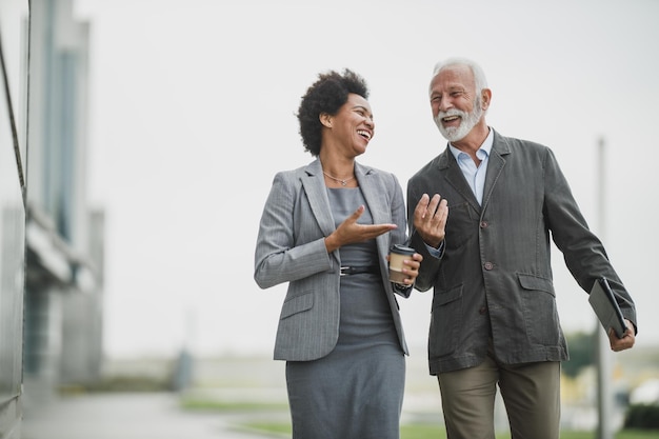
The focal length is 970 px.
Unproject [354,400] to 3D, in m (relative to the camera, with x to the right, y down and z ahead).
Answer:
(0.10, 0.72, 3.90)

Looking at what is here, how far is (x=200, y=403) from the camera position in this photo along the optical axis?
2717cm

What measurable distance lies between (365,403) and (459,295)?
1.89 ft

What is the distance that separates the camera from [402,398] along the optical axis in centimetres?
399

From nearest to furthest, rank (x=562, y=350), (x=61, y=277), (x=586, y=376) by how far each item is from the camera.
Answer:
(x=562, y=350) → (x=61, y=277) → (x=586, y=376)

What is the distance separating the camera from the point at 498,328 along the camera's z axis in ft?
12.7

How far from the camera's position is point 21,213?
4.54 m

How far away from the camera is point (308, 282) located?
3953 millimetres

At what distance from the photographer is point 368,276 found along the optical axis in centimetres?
399

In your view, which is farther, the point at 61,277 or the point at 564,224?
the point at 61,277

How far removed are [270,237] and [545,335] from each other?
1179 millimetres

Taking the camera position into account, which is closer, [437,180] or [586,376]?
[437,180]

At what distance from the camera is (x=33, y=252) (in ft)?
72.1

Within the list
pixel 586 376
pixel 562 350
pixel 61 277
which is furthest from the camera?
pixel 586 376

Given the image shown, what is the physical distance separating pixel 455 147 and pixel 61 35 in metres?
29.0

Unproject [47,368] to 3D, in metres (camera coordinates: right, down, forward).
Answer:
(-8.67, 4.60, 29.97)

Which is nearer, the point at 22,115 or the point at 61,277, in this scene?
the point at 22,115

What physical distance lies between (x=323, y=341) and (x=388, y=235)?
537mm

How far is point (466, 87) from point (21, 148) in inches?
77.7

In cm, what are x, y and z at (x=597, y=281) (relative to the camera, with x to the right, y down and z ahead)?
(104, 24, 378)

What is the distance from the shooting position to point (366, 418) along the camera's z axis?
3889 mm

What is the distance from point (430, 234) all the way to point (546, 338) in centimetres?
63

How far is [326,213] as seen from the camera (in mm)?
4031
